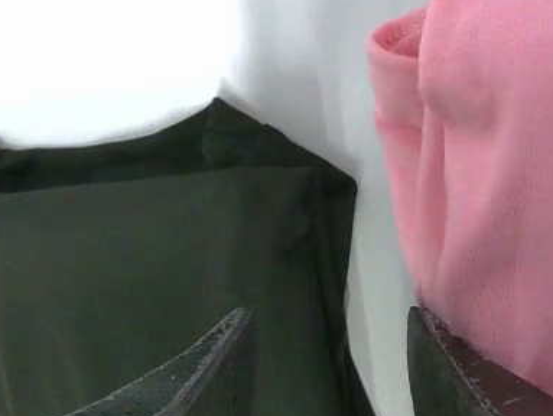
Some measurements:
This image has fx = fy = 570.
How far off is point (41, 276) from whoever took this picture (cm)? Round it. 26 cm.
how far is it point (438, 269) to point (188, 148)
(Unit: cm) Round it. 13 cm.
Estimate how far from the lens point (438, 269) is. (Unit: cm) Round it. 13 cm.
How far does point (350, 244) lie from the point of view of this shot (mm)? 203 mm.
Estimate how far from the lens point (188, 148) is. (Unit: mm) 228 mm.
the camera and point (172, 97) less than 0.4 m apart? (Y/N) Y.
